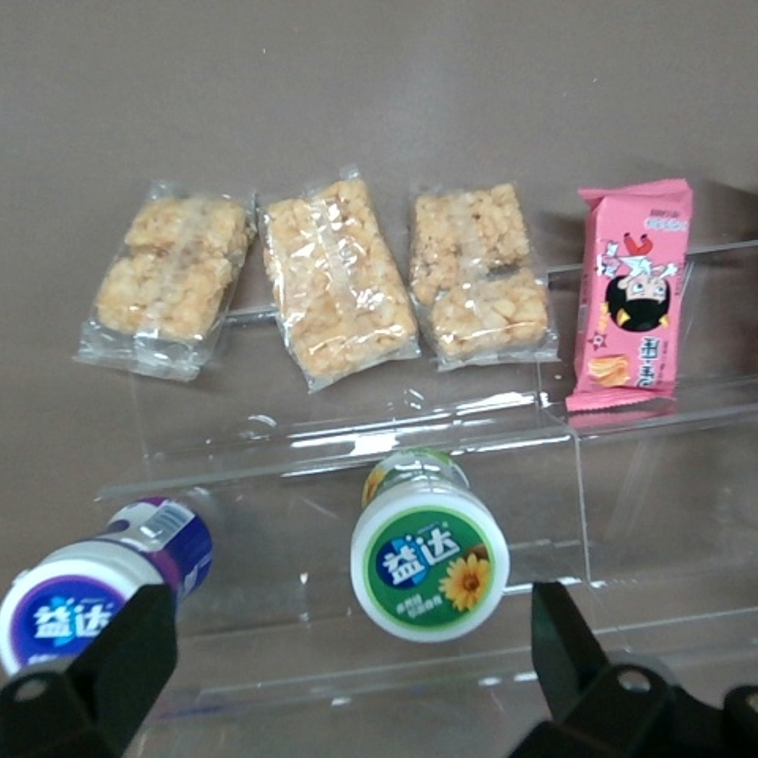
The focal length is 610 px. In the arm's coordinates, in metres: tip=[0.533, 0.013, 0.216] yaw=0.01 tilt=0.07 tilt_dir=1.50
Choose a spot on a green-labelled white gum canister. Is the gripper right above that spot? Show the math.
Green-labelled white gum canister: at (428, 547)
Going straight down, the gripper lands at: (369, 522)
Gap right in the image ≈ 0.021 m
Gap up in the image ≈ -0.007 m
Image right, in the arm's axes = (cos(yaw), sin(yaw)) = (cos(0.01), sin(0.01)) = (1.000, 0.010)
Image up, in the arm's axes = (-sin(yaw), cos(yaw)) = (-0.010, 1.000)
Move = gap right × image right + gap up × image up = 0.021 × (1.000, 0.010) + (-0.007) × (-0.010, 1.000) = (0.021, -0.007) m
Goal = tip + move = (0.533, 0.013) + (0.021, -0.007) = (0.554, 0.006) m
Length of the move = √(0.021² + (-0.007)²) = 0.022 m
Lined up (within 0.02 m)? 0.022 ≥ 0.02, so no
